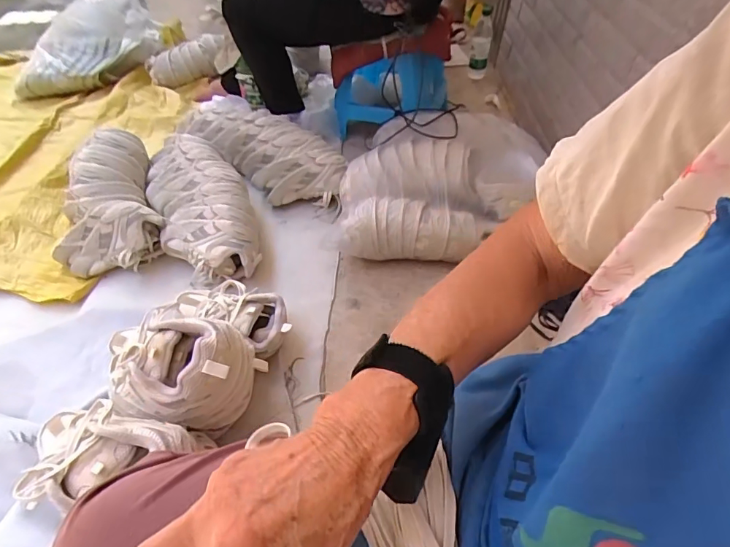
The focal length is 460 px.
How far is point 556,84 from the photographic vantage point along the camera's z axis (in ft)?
4.05

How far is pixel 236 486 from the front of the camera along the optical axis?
224 mm

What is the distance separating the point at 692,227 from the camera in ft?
0.73

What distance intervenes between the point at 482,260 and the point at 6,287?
1.13 metres

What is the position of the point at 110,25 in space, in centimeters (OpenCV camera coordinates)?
(-89.2, -86.9, 163.1)

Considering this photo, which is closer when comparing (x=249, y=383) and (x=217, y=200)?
(x=249, y=383)

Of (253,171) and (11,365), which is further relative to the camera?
(253,171)

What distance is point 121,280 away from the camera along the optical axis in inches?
41.01

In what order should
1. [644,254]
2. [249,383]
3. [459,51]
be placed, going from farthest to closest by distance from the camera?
1. [459,51]
2. [249,383]
3. [644,254]

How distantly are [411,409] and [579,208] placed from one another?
153 mm

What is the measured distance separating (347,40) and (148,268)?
30.16 inches

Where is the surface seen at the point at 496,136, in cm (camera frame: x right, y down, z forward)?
(33.3, -34.8, 118.1)

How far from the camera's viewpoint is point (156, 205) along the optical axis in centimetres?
114.1

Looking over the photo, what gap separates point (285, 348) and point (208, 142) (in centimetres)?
63.7

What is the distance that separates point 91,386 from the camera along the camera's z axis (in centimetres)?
85.0

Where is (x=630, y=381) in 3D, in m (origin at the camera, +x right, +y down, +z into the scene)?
(0.121, 0.049, 0.211)

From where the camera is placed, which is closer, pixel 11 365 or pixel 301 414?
pixel 301 414

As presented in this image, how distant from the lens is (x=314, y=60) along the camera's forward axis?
5.720 ft

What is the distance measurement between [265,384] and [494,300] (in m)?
0.62

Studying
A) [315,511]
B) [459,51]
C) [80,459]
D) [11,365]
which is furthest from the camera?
[459,51]

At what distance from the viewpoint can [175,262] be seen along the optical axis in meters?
1.08

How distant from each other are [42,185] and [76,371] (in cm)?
64.8

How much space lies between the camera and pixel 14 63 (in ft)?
6.84
